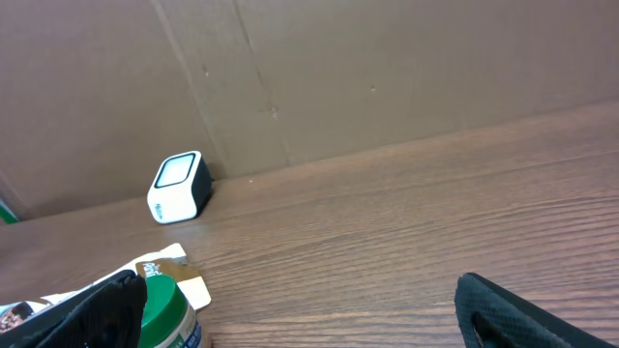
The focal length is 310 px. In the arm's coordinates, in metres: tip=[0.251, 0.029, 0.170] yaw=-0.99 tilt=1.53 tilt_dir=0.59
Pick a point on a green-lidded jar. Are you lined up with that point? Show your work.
Green-lidded jar: pixel (165, 309)
Spot straight below the gripper: below the picture
Gap right in the picture ≈ -0.149 m
Gap up in the picture ≈ 0.106 m
Picture right, in the arm's axes = (cos(yaw), sin(yaw)) = (cos(-0.99), sin(-0.99)) = (0.549, -0.836)
Picture up, in the arm's axes = (-sin(yaw), cos(yaw)) = (0.836, 0.549)
Move = gap right · picture right + gap up · picture up = -0.149 · (0.549, -0.836) + 0.106 · (0.836, 0.549) = (0.007, 0.183) m
Target = tip + move = (0.251, 0.029) + (0.007, 0.183) = (0.258, 0.212) m
Length of the move = √(0.007² + 0.183²) = 0.183 m
Lined up (within 0.02 m)? 0.183 ≥ 0.02, so no
